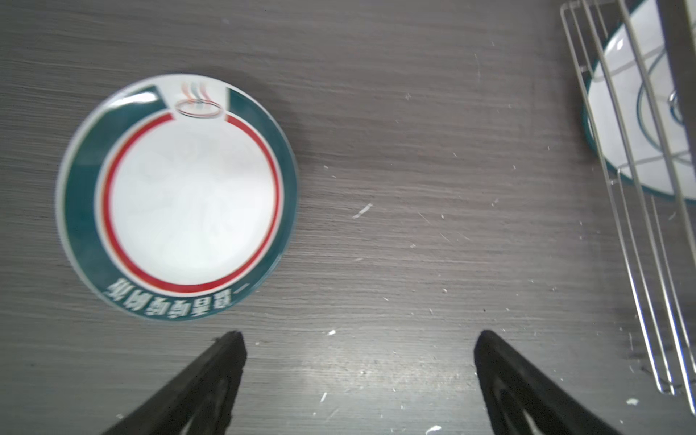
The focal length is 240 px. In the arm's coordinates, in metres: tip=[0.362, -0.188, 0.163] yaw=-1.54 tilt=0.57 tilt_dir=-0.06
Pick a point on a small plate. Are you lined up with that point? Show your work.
Small plate: pixel (177, 196)
Spot straight below the gripper: (345, 279)
Offset right in the image ≈ -0.159 m
Offset up in the image ≈ 0.075 m
Image right, in the arm's axes = (cos(yaw), sin(yaw)) = (cos(-1.54), sin(-1.54)) = (0.031, -1.000)
Image up, in the arm's axes = (-sin(yaw), cos(yaw)) = (1.000, 0.031)
Move = offset right · image right + offset up · image up = -0.159 · (0.031, -1.000) + 0.075 · (1.000, 0.031) = (0.070, 0.161) m
Goal = tip + move = (0.362, -0.188) + (0.070, 0.161) = (0.432, -0.027) m
Length of the move = √(0.070² + 0.161²) = 0.176 m
Lined up (within 0.02 m)? 0.176 ≥ 0.02, so no
